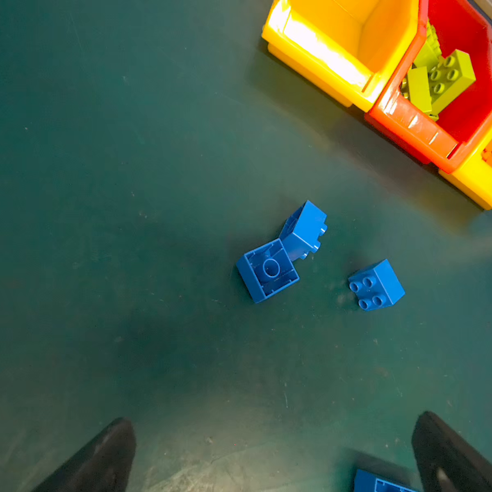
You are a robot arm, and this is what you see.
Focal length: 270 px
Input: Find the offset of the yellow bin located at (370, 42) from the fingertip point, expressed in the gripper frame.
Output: Travel 11.6cm to the right, 15.9cm up and 31.8cm forward.
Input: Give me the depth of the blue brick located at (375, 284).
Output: 22.0cm from the camera.
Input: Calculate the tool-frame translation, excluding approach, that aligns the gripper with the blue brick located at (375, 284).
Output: The alignment correction needed for the blue brick located at (375, 284) in gripper coordinates is 8.6cm to the right and 2.4cm down.
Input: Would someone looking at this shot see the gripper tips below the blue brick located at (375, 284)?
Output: Yes.
